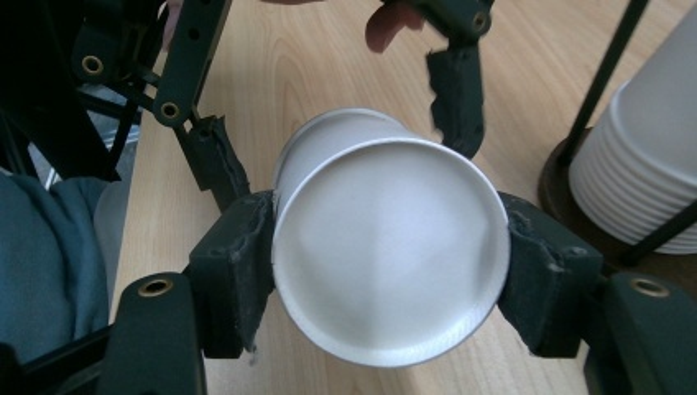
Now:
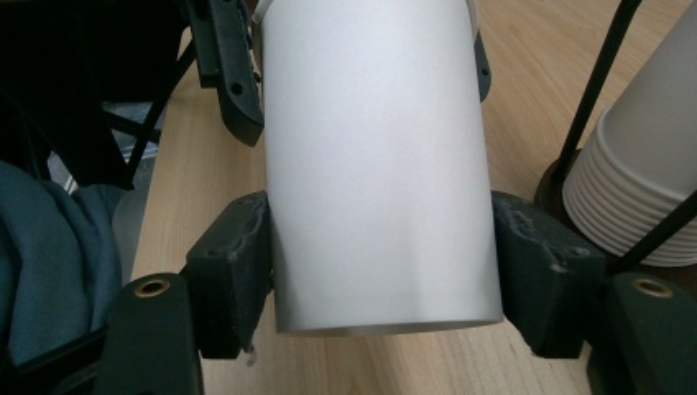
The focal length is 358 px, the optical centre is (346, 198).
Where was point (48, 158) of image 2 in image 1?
[29, 145]
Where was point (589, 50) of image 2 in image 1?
[593, 19]
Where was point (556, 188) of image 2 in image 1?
[562, 172]
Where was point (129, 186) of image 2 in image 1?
[111, 177]
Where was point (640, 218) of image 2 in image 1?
[654, 205]
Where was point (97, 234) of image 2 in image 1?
[78, 233]
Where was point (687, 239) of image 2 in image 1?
out of view
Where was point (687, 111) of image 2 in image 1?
out of view
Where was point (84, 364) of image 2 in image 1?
on the gripper
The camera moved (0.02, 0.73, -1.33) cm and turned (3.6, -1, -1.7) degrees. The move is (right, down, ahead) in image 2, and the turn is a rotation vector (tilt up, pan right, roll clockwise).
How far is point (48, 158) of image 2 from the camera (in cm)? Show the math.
In image 1: (29, 145)
Lens distortion: small
Corrected for the turn = (29, 145) rotated by (-3.6, 1, 1.7) degrees = (44, 159)
Parallax in x = 44 - 48 = -4 px, too small to triangulate
Depth by eye ~ 112.7 cm
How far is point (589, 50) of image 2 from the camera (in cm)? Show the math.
In image 1: (593, 19)
Lens distortion: small
Corrected for the turn = (593, 19) rotated by (-3.6, 1, 1.7) degrees = (600, 52)
Parallax in x = 600 - 589 = 11 px
Pixels from centre = 600 - 346 = 254 px
Depth = (focal length * move right - pixels from centre * move ahead) / parallax = (358 * 0.02 - 254 * (-1.33)) / 11 = (7.16 - (-337.82)) / 11 = 344.98 / 11 = 31.4 cm
